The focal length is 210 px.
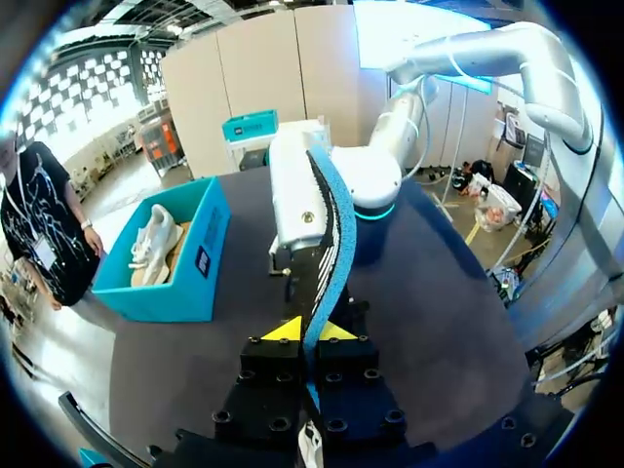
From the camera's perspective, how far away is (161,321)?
1.175ft

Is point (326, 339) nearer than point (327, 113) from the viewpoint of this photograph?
Yes

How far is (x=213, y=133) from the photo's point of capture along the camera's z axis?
1828mm

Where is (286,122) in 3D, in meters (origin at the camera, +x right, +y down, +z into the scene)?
(-0.229, -1.109, 1.737)

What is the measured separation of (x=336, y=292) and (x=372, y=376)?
0.135 ft

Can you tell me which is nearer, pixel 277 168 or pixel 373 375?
pixel 373 375

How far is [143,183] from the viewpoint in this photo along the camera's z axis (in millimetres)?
3035

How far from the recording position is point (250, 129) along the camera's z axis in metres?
1.312

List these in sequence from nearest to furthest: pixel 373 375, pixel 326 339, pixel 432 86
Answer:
1. pixel 373 375
2. pixel 326 339
3. pixel 432 86

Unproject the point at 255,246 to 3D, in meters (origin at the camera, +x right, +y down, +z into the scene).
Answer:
(-0.137, 0.019, 0.510)

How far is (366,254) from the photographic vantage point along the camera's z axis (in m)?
0.458

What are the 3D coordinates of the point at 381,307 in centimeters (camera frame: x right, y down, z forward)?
(13.7, 13.2, 36.3)

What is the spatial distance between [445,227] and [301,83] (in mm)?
1721

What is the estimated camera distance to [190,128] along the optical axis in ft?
5.801

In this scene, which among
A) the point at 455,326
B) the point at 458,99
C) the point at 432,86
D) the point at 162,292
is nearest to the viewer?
the point at 162,292

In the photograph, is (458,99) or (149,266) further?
(458,99)

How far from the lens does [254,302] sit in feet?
1.301

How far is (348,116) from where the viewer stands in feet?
5.443

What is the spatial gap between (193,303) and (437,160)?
271.7cm

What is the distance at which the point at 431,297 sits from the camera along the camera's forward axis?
0.359 meters

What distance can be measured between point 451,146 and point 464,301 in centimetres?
241.5

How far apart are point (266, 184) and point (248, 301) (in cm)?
46.1

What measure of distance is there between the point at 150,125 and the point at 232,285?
4023mm
